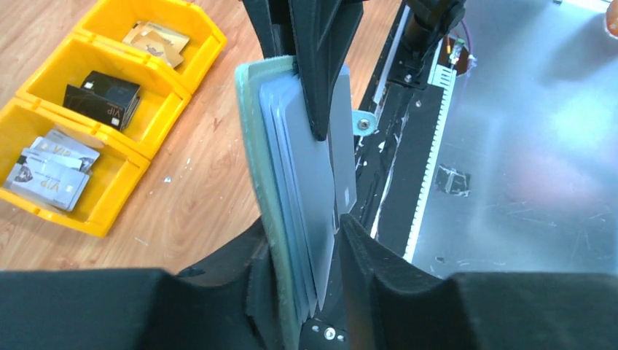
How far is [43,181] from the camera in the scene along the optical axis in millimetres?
425

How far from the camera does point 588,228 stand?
0.495 metres

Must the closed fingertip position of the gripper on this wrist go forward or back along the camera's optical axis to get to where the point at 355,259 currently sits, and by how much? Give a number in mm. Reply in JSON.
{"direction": "back", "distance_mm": 58}

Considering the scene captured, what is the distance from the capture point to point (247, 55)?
55.3cm

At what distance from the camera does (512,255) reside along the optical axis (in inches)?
18.44

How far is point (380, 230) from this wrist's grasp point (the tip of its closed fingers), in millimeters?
335

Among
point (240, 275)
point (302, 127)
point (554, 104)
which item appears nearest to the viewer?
point (240, 275)

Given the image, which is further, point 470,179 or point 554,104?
point 554,104

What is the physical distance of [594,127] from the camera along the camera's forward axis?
562 millimetres

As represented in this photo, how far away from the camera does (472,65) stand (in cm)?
58.7

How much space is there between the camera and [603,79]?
0.602 m

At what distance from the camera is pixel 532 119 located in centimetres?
55.7

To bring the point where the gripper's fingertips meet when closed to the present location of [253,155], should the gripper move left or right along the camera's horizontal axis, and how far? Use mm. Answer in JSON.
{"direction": "left", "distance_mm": 18}

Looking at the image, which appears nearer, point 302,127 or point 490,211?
point 302,127

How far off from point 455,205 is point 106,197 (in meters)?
0.498

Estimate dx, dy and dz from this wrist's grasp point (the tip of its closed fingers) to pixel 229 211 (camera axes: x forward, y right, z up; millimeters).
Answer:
(309, -122, -30)

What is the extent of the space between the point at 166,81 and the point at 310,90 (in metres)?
0.405

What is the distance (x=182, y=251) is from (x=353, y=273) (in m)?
0.407

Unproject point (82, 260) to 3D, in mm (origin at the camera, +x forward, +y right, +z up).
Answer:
(419, -313, -111)

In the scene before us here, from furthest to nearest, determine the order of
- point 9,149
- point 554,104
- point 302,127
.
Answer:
1. point 554,104
2. point 9,149
3. point 302,127

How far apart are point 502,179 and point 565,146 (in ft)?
0.488

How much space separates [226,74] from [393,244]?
389 millimetres

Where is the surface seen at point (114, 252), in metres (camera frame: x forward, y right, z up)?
(0.426, -0.274, -0.102)

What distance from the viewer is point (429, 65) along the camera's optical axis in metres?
0.575

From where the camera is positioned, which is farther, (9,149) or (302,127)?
(9,149)

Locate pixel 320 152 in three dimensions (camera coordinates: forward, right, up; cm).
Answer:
(14.5, 0.3, 1.2)

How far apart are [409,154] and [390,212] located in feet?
0.341
